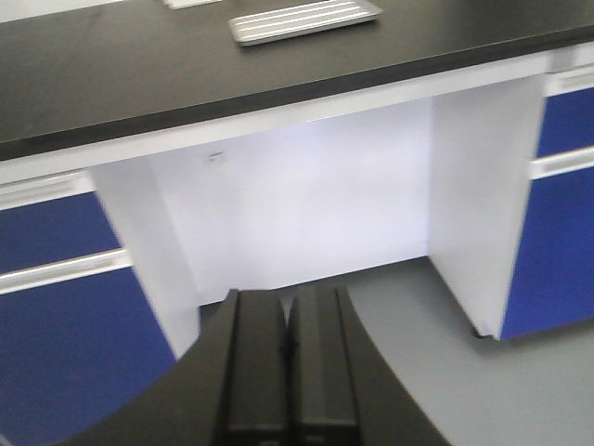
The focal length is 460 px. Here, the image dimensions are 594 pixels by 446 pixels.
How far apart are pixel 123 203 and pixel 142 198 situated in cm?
12.7

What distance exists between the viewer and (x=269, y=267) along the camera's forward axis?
4.076 feet

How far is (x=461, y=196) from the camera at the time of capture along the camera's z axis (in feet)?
3.310

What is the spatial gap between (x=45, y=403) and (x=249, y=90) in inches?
28.18

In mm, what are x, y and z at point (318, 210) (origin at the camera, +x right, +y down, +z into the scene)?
(78, 16, 1164)

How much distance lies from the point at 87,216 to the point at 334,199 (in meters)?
0.644

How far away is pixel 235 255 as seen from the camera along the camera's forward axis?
47.18 inches

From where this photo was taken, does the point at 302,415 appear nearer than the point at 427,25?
Yes

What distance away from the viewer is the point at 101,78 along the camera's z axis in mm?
688

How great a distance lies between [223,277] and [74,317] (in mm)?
514

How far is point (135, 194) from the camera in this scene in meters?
0.811

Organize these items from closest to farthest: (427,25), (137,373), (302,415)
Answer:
(302,415) → (427,25) → (137,373)

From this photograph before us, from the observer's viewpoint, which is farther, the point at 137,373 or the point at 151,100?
the point at 137,373

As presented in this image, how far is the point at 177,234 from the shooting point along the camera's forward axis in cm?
112.1

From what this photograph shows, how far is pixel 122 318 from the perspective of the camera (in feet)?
2.535

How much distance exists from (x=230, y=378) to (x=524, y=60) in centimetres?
65.6

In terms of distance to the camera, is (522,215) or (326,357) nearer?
(326,357)

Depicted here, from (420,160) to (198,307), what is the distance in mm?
688

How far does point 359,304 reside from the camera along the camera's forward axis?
1.240 m

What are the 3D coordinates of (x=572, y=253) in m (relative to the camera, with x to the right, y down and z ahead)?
(0.546, 0.094, 0.888)

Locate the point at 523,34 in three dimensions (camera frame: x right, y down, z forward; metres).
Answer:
(0.310, -0.224, 0.607)

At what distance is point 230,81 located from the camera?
612 millimetres

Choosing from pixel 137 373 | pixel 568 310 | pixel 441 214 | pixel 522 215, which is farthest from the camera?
pixel 441 214
